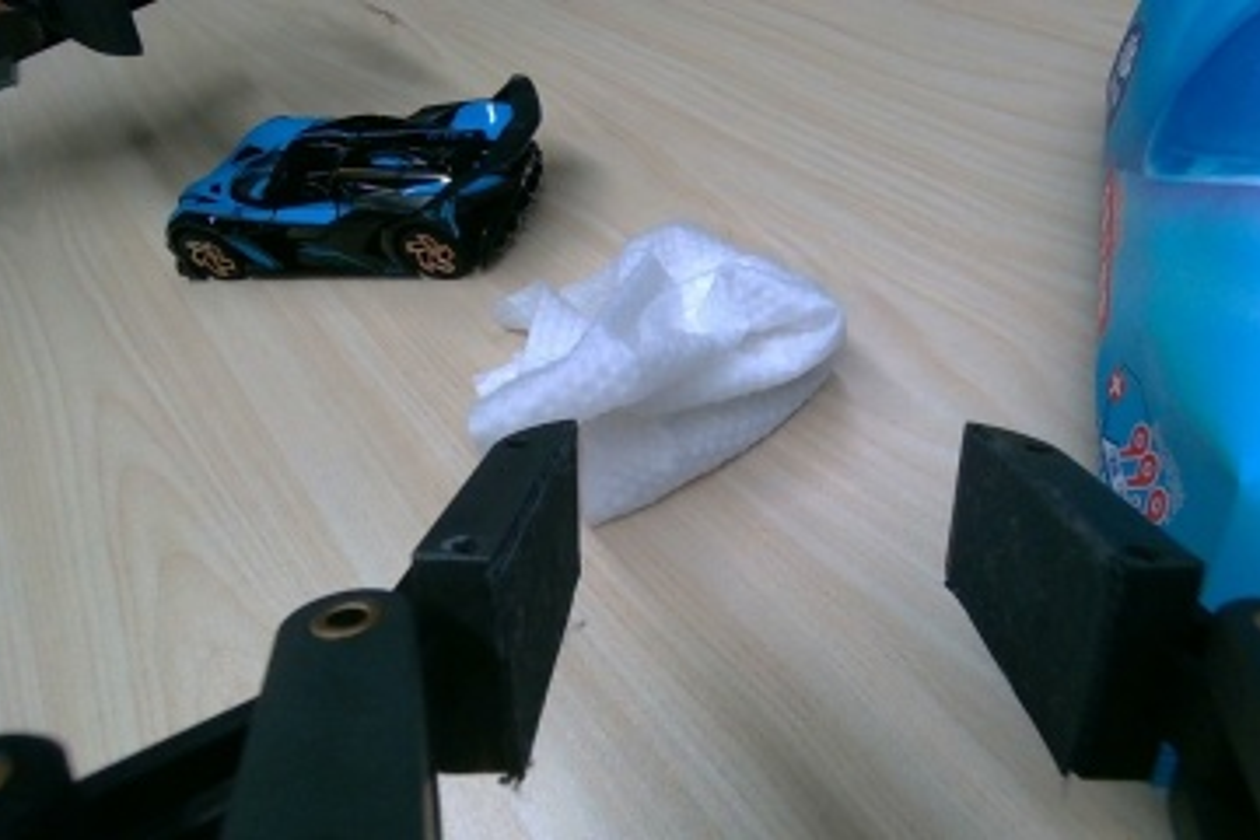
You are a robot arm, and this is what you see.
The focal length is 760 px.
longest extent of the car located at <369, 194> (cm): 13.2
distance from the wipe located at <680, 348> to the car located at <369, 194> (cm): 14.1
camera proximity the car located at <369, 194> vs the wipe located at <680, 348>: wipe
